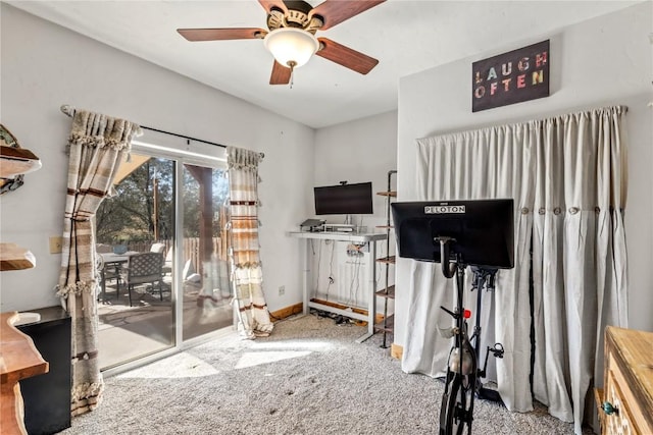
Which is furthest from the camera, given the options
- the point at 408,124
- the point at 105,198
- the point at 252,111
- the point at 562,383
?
the point at 252,111

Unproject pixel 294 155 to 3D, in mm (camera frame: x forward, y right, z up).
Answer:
(4016, -441, 855)

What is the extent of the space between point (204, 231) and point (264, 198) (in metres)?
0.83

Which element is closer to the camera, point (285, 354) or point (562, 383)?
point (562, 383)

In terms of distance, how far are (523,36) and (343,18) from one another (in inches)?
58.8

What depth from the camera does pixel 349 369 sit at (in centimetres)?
253

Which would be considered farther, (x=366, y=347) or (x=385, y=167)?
(x=385, y=167)

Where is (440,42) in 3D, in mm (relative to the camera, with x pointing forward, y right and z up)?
(2184, 850, 1311)

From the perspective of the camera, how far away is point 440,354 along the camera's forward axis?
2.39m

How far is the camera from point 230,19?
6.45 feet

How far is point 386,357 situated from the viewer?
274cm

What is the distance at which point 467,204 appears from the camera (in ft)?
4.42

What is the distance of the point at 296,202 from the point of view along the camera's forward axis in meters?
4.06

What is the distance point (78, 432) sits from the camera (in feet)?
5.90

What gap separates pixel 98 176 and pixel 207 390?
1796 mm

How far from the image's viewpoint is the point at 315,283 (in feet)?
14.0

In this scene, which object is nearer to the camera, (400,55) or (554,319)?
(554,319)

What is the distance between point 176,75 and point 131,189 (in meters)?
1.14

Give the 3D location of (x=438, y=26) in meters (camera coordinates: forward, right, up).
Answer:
(2.03, 0.77, 1.32)

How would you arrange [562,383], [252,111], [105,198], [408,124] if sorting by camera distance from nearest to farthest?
[562,383] < [105,198] < [408,124] < [252,111]

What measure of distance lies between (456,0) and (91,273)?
306cm

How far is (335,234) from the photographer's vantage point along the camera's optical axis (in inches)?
138

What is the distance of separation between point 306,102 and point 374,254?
1897 mm
